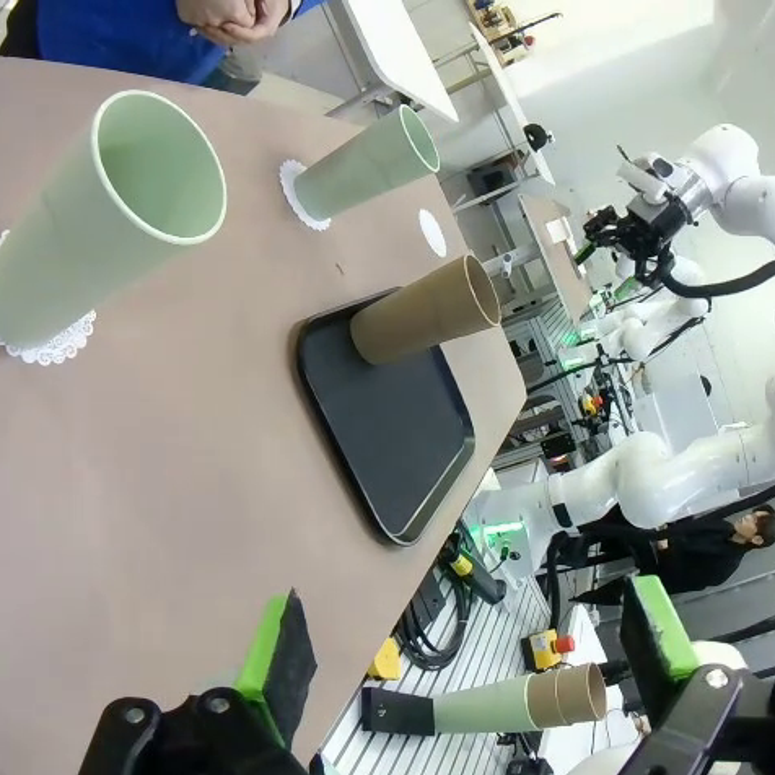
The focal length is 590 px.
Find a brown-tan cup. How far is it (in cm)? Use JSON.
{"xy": [451, 302], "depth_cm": 60.0}
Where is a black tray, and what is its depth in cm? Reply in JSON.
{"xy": [398, 422], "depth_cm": 69.2}
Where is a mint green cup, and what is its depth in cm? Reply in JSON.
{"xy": [129, 170], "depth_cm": 25.9}
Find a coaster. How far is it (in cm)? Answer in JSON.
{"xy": [43, 357], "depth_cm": 29.4}
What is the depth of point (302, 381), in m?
0.55
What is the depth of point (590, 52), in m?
3.71
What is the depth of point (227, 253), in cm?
49.5
